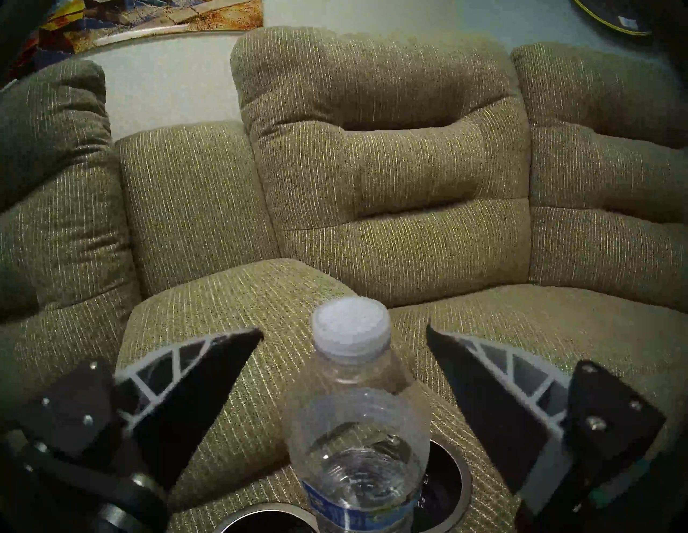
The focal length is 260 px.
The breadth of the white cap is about 0.027 metres.
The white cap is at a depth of 0.087 metres.
